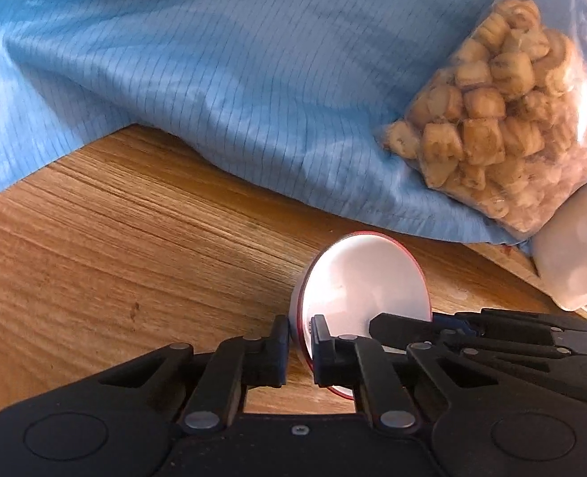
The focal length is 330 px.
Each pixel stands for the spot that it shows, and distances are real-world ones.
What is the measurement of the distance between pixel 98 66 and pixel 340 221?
200 mm

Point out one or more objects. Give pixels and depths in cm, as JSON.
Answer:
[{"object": "pale blue striped cloth", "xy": [207, 46], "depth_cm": 17.0}, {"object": "wooden table", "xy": [118, 257], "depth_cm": 16.1}]

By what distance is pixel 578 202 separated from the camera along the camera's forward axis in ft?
0.703

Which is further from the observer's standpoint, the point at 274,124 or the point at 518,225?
the point at 518,225

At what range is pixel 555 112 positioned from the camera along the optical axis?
0.144 meters

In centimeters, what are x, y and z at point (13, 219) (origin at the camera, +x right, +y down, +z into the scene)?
(-15.6, -1.2, 13.7)

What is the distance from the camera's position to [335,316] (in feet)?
0.561

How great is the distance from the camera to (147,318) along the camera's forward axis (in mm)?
152

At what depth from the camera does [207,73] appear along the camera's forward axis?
0.540ft

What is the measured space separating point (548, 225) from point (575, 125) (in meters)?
0.123

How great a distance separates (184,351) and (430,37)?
0.245m

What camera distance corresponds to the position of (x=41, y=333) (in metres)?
0.120

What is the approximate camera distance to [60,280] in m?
0.138

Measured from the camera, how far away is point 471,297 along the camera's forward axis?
0.290 m

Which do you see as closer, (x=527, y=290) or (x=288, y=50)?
(x=288, y=50)

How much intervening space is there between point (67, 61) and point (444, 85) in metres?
0.224

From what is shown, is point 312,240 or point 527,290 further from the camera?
point 527,290

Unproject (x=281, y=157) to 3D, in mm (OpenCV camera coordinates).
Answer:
(-6, -43, 176)
